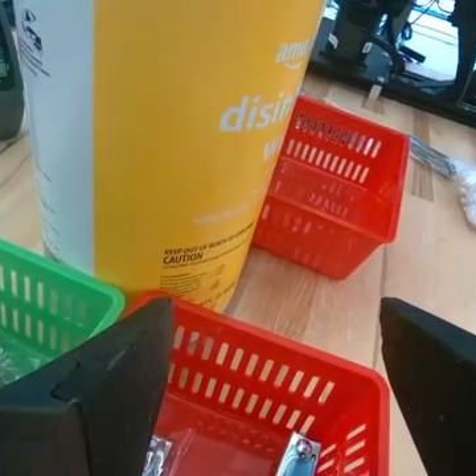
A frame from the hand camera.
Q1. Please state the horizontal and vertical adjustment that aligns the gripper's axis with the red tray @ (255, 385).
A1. The gripper should go 0.5 cm to the left and 7.7 cm down.

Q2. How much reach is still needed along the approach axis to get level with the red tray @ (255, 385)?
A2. Estimated 7.0 cm.

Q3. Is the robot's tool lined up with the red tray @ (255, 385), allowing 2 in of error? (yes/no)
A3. No

